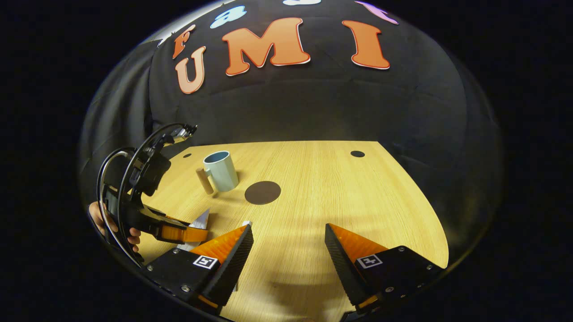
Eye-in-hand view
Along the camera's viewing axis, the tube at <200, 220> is 232 mm out.
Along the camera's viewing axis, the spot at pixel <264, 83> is 463 mm out.
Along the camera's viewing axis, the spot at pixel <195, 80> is 489 mm out.
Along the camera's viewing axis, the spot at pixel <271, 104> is 520 mm out.
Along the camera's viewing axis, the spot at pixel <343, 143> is 532 mm out.
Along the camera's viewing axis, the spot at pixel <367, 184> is 311 mm out.
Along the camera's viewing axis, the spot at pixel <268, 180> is 375 mm out.
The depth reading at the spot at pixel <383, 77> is 321 mm.
